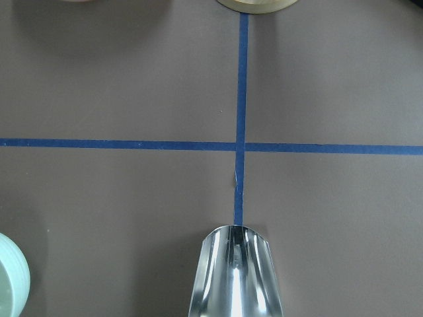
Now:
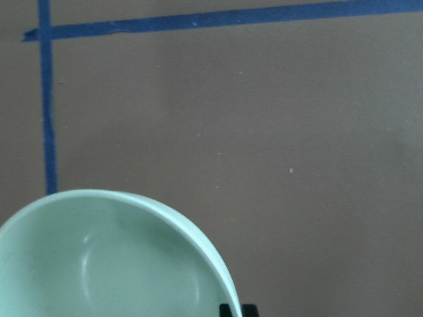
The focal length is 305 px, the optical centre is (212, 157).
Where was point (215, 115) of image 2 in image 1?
[10, 196]
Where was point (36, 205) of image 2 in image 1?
out of view
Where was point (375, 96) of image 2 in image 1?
[92, 192]
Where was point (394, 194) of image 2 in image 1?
[99, 247]
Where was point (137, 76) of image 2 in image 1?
out of view
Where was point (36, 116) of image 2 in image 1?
out of view
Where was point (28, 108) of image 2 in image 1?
out of view
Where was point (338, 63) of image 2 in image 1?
[75, 173]
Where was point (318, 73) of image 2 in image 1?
[64, 177]
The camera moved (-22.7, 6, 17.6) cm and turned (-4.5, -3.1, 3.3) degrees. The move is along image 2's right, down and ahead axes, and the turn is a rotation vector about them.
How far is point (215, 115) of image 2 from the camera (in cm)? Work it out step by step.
In image 1: (10, 196)
Lens distortion: small
Without the rotation = (10, 196) rotated by (4.5, 3.1, -3.3) degrees = (36, 182)
Shift in x = 36 - 215 = -179 px
Pixels from centre = 36 - 212 = -176 px
Depth = (focal length * move right - pixels from centre * move ahead) / shift = (305 * (-22.7) - (-176) * 17.6) / (-179) = (-6923.5 - (-3097.6)) / (-179) = -3825.9 / (-179) = 21.4 cm
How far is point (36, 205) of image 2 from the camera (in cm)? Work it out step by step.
In image 1: out of view, so can't triangulate
Estimated depth ≈ 17.9 cm
